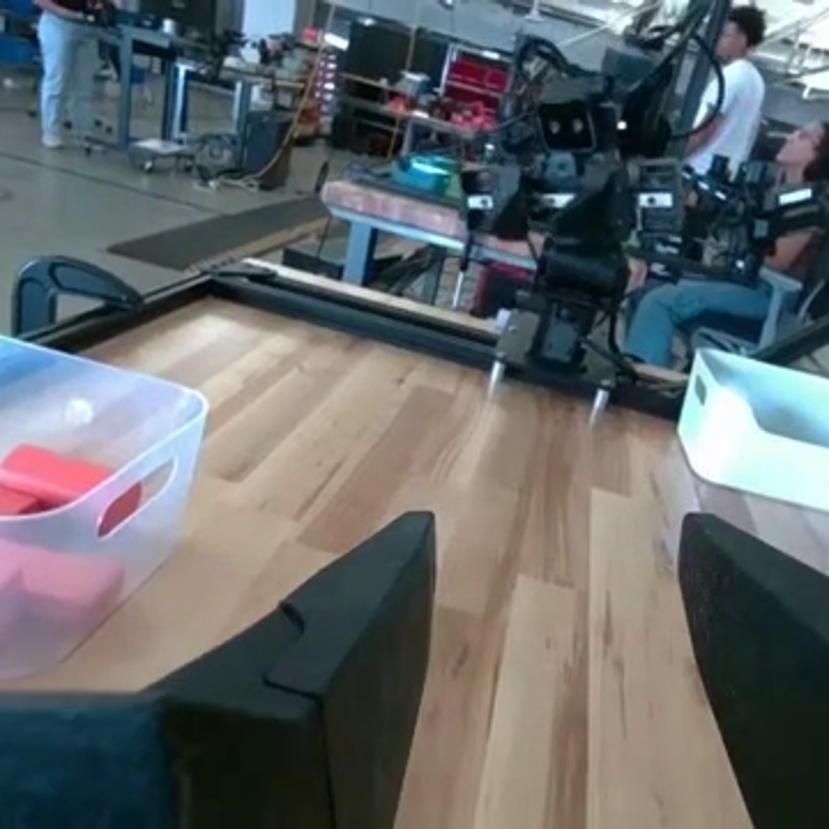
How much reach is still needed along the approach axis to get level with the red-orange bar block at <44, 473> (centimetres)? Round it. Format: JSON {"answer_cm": 24}
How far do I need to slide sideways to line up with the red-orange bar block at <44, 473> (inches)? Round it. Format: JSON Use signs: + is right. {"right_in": -9}
